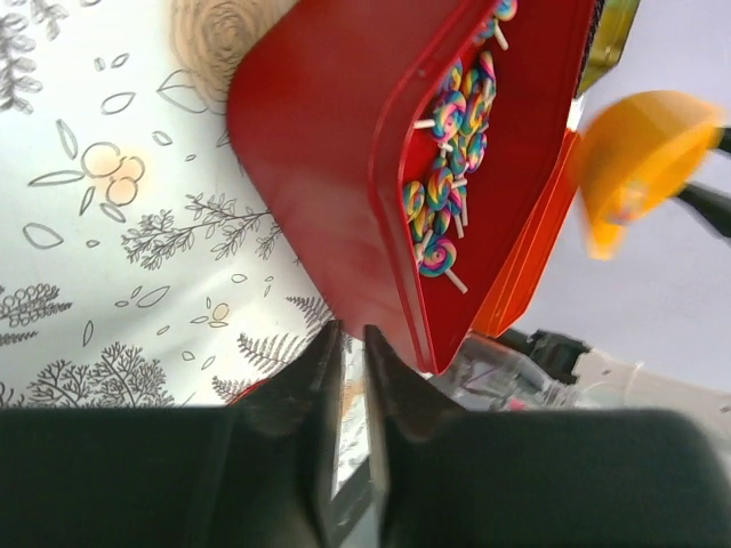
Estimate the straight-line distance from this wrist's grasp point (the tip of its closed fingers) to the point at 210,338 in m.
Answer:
0.057

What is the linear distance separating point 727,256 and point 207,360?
844 mm

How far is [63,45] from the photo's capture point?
3.68 inches

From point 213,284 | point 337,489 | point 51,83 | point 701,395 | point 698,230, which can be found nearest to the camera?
point 51,83

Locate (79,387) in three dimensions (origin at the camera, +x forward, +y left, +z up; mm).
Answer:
(128, 80, -32)

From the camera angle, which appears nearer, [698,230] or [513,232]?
[513,232]

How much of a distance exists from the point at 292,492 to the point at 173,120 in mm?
100

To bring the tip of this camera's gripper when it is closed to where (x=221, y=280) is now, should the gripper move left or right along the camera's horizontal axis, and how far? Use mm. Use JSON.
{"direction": "left", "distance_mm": 47}

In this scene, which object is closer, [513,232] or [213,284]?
[213,284]

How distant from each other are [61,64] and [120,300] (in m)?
0.063

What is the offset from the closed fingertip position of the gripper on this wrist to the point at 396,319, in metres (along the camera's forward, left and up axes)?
(0.044, -0.019, 0.000)

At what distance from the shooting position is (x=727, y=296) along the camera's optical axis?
0.724 metres

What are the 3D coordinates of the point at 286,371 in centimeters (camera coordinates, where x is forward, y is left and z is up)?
(9.8, 1.5, -2.0)

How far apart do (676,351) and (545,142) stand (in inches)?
27.94

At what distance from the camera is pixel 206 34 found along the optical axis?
119 mm

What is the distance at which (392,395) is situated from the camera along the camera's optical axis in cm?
8.7

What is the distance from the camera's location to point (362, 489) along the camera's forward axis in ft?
1.443

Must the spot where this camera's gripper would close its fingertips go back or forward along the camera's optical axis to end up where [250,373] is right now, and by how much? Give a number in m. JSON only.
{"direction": "forward", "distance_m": 0.049}

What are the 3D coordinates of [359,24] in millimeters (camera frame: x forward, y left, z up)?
(127, -1, 72)

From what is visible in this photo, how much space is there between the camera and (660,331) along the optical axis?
2.636 feet

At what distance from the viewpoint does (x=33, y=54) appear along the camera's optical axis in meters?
0.090

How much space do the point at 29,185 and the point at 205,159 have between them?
1.89 inches

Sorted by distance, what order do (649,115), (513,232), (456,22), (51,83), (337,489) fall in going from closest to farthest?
1. (51,83)
2. (456,22)
3. (649,115)
4. (513,232)
5. (337,489)

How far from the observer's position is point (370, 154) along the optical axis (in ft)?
0.366

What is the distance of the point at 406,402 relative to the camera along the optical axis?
82mm

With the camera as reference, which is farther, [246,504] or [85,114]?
[85,114]
